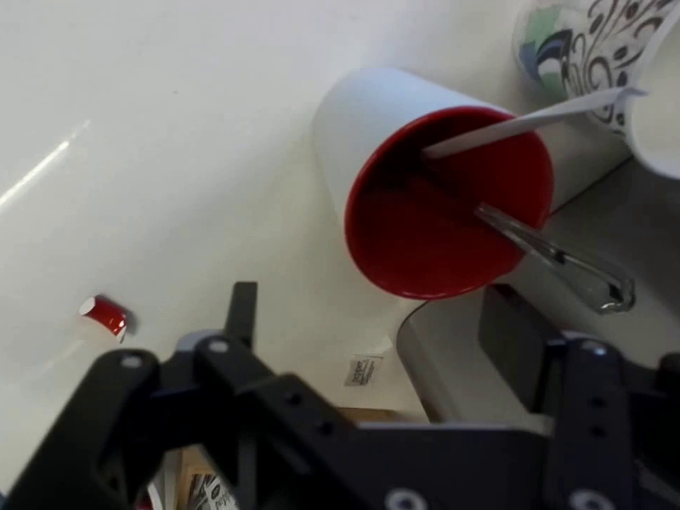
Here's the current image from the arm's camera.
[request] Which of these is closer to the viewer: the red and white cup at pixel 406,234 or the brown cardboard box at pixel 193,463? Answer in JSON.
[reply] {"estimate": "red and white cup"}
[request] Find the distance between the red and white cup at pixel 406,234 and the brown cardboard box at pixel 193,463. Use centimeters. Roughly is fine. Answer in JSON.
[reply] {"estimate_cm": 23}
